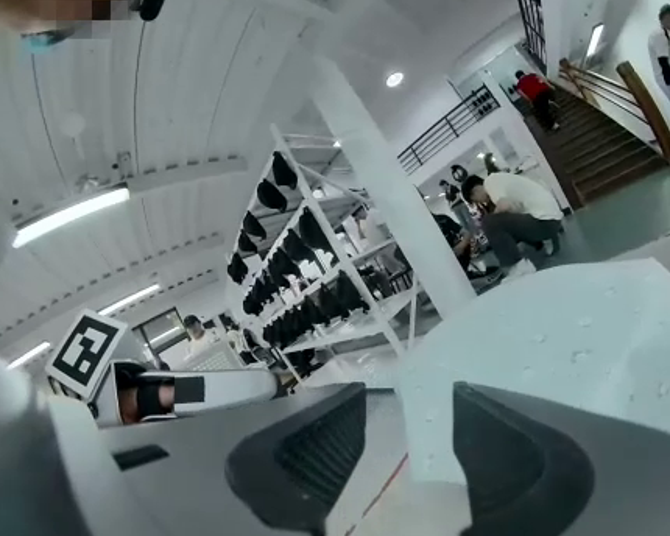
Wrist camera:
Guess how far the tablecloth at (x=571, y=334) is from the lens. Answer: 23 centimeters.
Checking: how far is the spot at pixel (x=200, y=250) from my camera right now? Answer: 422 centimeters.
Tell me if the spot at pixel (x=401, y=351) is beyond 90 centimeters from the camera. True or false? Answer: True.
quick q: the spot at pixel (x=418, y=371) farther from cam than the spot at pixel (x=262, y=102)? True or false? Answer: False.
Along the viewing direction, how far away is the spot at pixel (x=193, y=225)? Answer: 366 centimeters.
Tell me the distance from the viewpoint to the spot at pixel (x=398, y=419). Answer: 133 centimeters.
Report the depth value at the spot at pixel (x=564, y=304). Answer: 29 centimeters.
